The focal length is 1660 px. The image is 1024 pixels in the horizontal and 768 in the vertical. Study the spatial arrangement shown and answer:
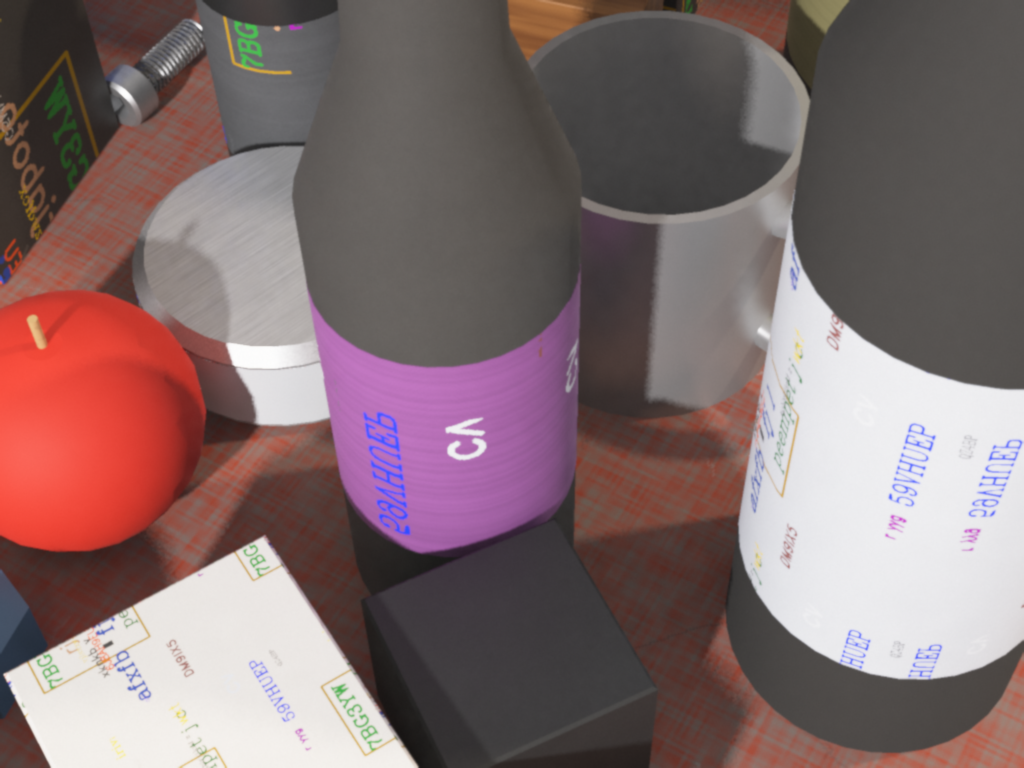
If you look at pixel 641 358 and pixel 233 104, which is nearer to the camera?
pixel 641 358

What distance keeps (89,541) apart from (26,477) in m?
0.03

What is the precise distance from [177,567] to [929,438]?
0.22 metres

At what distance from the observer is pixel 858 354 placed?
1.002ft

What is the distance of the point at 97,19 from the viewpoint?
23.09 inches

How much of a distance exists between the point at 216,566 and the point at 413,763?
0.07 meters

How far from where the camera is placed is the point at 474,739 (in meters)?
0.36

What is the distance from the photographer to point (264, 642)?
0.36m

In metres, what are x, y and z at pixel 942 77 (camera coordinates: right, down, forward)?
(0.068, -0.048, 0.262)

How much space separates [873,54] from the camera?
274 mm

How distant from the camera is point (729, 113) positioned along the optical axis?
0.48 m

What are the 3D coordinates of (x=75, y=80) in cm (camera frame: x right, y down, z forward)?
(-13.6, -9.5, 51.8)

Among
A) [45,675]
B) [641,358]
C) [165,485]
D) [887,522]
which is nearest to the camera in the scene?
[887,522]

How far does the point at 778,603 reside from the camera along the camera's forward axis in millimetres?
387

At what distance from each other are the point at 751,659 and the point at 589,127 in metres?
0.16

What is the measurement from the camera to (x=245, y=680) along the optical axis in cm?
36.0

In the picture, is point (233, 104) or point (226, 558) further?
point (233, 104)

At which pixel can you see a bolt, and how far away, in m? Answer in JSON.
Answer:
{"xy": [152, 73], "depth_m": 0.550}
